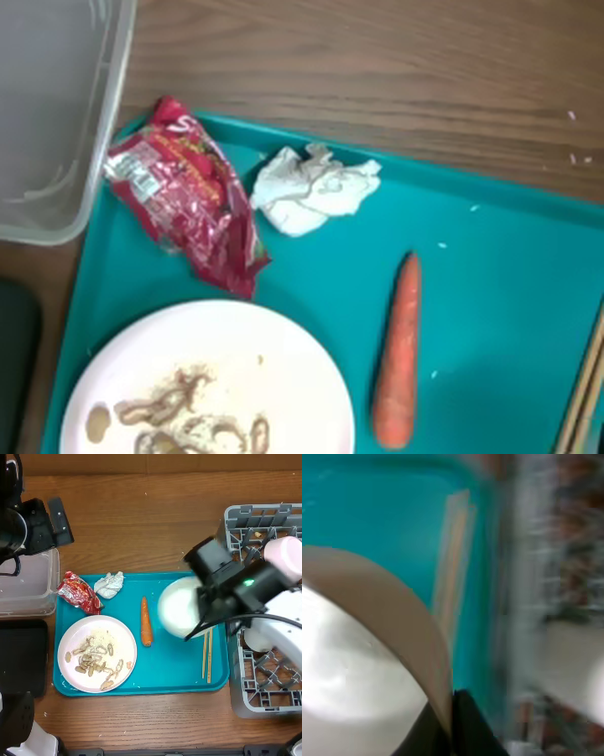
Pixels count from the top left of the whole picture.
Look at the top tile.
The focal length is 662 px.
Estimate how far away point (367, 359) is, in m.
0.456
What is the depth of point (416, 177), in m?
0.459
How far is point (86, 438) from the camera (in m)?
0.411
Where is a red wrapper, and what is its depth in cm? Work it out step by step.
Location: (189, 191)
Edges: (135, 131), (254, 277)
Size in the image = sqrt((254 - 135)**2 + (277 - 131)**2) = 188 px
Actual size ~ 11.8 cm
Distance = focal length * actual size / size in the image = 662 * 11.8 / 188 = 41.6 cm
